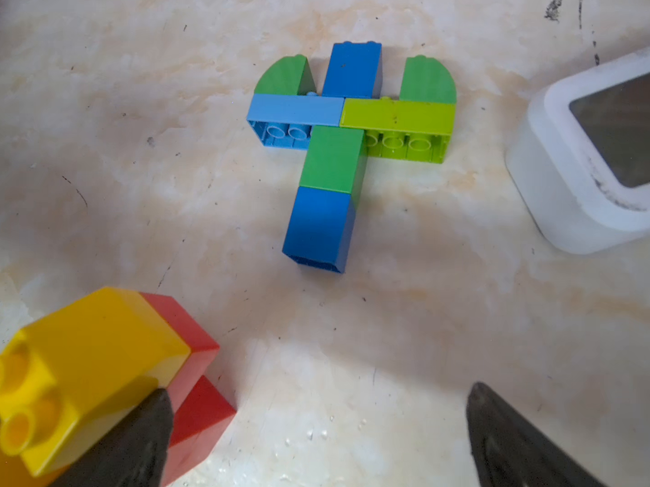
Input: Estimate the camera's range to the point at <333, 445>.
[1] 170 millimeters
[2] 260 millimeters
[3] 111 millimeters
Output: 1
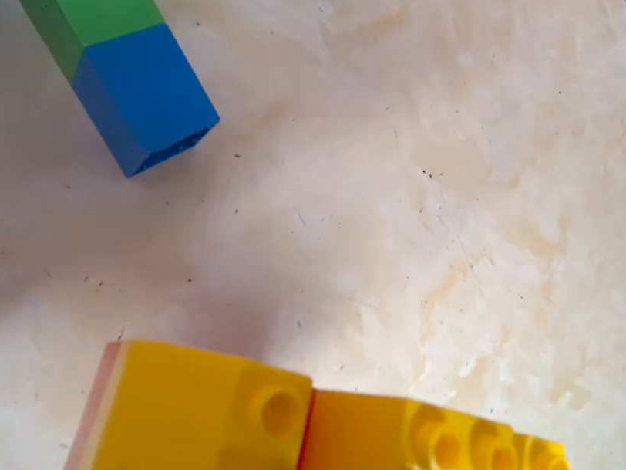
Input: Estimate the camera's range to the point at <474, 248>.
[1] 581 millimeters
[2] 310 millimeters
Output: 2
